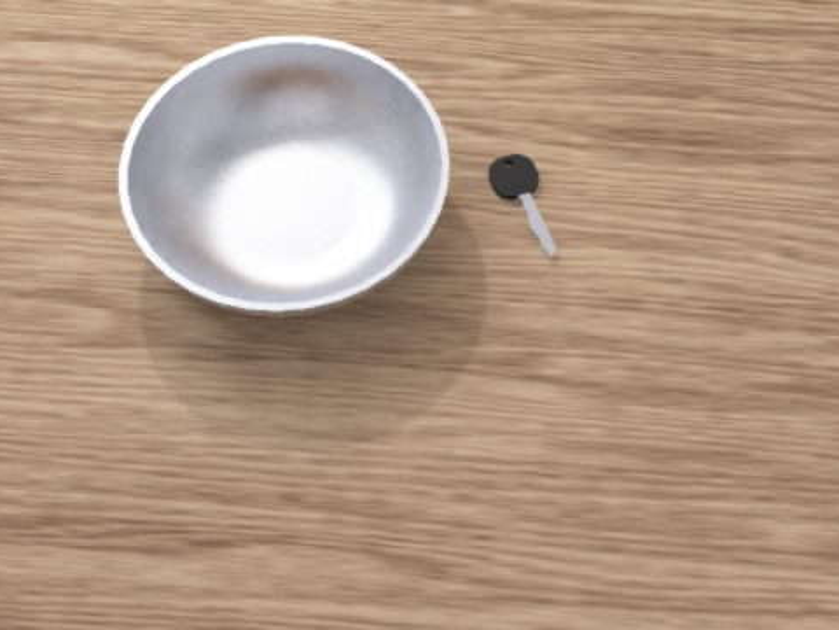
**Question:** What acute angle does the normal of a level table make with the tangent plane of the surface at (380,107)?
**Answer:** about 40 degrees

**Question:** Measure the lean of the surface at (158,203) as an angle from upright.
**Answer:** about 42 degrees

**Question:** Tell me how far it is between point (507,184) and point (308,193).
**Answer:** about 9.0 cm

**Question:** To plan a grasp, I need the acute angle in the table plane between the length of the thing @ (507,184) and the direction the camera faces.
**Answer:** about 19 degrees

